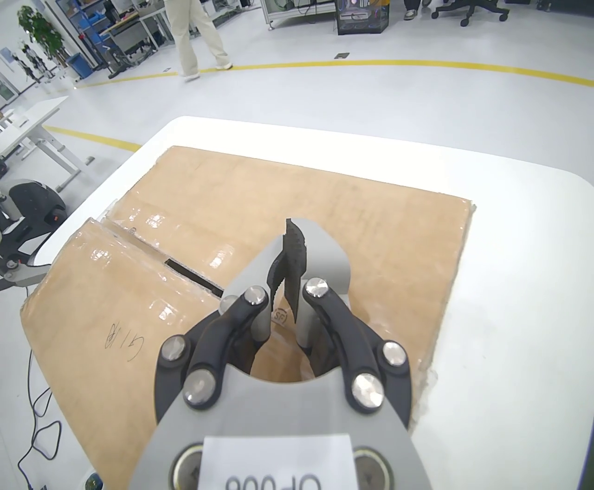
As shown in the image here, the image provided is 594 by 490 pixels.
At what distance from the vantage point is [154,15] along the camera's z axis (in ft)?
10.99

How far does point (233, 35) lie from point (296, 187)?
4.17 m

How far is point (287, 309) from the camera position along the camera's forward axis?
0.13 metres

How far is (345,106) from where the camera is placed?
149.0 cm

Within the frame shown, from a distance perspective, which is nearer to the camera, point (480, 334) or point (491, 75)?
point (480, 334)

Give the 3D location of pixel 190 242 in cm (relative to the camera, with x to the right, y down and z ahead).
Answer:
(-7.6, 0.5, 17.1)

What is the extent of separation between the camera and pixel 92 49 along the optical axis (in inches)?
143.63

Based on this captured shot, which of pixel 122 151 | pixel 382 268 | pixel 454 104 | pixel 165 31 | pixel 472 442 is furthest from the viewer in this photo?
pixel 165 31

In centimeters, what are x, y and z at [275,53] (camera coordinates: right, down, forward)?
(-14.6, -196.4, 228.9)

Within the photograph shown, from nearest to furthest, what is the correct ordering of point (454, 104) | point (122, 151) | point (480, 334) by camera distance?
point (480, 334), point (454, 104), point (122, 151)

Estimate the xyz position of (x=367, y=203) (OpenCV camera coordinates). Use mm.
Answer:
(52, -22, 146)

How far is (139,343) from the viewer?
0.452 ft

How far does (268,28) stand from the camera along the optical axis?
2.82 meters

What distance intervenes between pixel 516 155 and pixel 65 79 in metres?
6.68

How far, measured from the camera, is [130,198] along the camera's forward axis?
229 mm

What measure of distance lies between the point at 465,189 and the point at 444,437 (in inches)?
11.92

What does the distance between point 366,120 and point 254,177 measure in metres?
1.44

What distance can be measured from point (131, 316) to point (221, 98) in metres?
2.40

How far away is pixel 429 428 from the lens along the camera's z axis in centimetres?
19.4

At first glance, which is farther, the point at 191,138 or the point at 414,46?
the point at 414,46

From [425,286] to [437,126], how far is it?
1.47m

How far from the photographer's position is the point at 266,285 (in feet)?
0.30

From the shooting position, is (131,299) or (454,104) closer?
(131,299)
